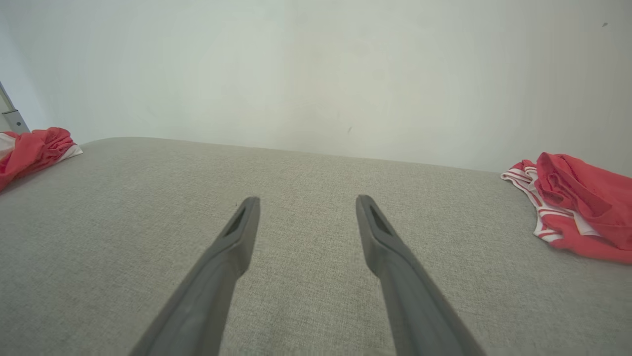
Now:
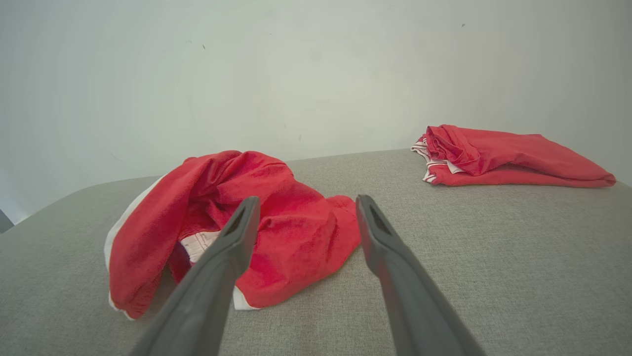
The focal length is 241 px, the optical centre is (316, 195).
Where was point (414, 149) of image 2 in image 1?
[506, 177]
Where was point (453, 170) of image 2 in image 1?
[584, 230]
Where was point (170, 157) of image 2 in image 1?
[202, 122]
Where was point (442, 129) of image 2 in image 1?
[564, 161]
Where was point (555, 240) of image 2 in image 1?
out of view
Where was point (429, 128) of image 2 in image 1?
[546, 156]
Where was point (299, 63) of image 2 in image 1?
[372, 36]
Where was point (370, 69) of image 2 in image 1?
[462, 60]
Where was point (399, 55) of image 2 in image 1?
[506, 49]
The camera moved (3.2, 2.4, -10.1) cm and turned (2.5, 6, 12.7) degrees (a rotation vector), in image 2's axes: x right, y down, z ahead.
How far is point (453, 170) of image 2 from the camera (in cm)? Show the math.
In image 1: (584, 230)
Lens distortion: too large to triangulate
Estimated depth ~ 32.1 cm
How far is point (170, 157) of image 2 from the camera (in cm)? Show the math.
In image 1: (202, 122)
Lens distortion: small
Corrected for the turn = (202, 122) rotated by (-2.5, -6, -12.7) degrees = (158, 160)
Disparity in x = 158 - 170 = -12 px
Pixels from centre = 158 - 316 = -158 px
Depth = (focal length * move right - pixels from centre * move ahead) / disparity = (241 * 3.2 - (-158) * (-10.1)) / (-12) = (771.2 - 1595.8) / (-12) = -824.6 / (-12) = 68.7 cm
